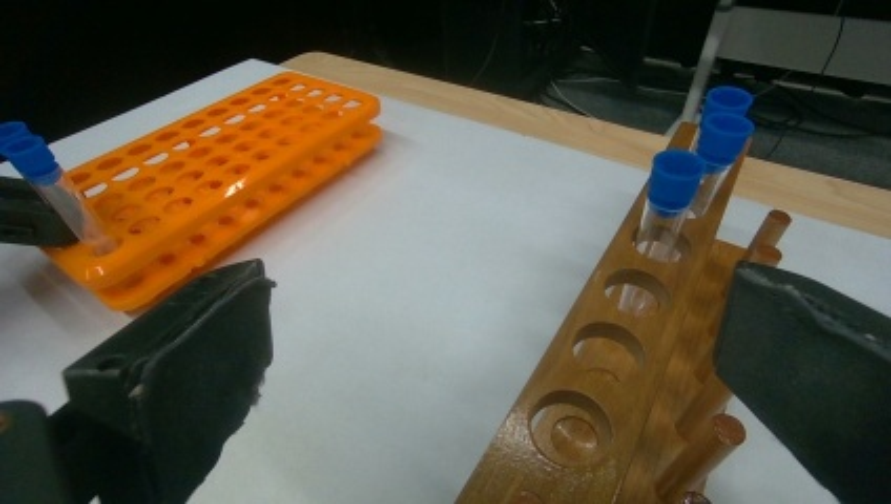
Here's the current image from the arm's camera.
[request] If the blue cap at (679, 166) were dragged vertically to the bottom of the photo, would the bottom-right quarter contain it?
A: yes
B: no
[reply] A
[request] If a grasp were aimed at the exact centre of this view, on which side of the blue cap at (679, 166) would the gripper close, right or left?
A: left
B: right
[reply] A
